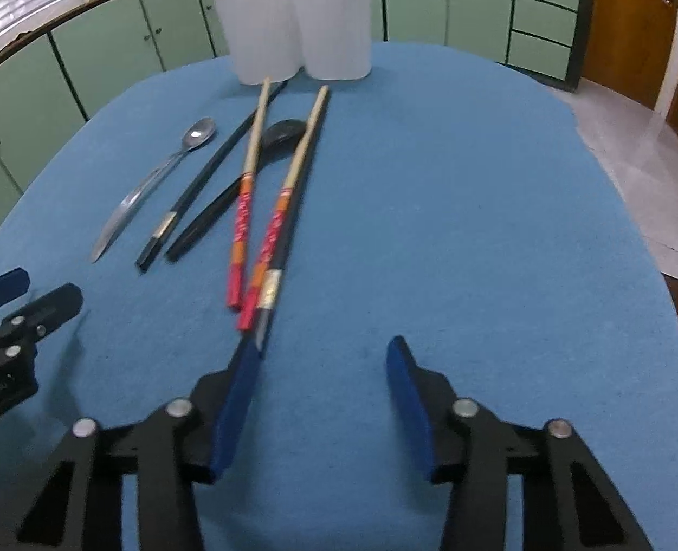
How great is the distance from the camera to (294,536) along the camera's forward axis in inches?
3.64

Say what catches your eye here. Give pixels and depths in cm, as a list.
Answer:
- white two-part holder (294, 28): 25.2 cm
- metal spoon (199, 133): 24.0 cm
- black chopstick (201, 180): 20.5 cm
- black spoon (233, 192): 19.5 cm

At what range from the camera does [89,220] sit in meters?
0.202

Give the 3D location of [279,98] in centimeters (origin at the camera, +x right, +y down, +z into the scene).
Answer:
(-5.3, -16.3, 27.3)

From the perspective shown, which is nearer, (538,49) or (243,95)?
(243,95)

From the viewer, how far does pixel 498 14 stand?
4.024ft

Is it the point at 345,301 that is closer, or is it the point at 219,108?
the point at 345,301

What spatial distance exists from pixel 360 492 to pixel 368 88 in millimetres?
307

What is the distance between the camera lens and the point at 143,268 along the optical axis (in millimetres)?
166

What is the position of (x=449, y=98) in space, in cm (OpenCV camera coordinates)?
(10.1, -15.7, 25.7)

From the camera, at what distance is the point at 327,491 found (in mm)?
103

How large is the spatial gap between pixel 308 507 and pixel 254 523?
0.071 ft

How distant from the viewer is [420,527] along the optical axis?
0.300ft

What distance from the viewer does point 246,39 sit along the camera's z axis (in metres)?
0.255

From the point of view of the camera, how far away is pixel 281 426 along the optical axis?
0.118 m

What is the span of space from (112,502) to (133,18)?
5.778ft

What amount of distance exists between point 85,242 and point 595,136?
1.799 meters
